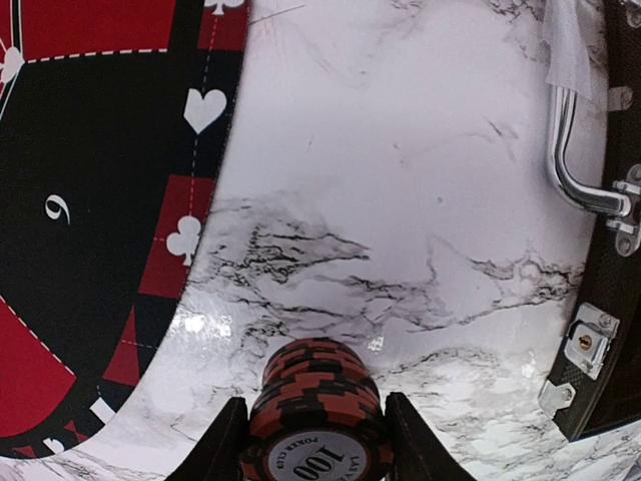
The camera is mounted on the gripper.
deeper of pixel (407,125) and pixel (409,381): Pixel (409,381)
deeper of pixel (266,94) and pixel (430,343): Pixel (430,343)
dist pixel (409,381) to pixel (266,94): 11.8 cm
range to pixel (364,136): 10.7 cm
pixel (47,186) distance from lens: 10.2 cm
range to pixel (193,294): 11.5 cm
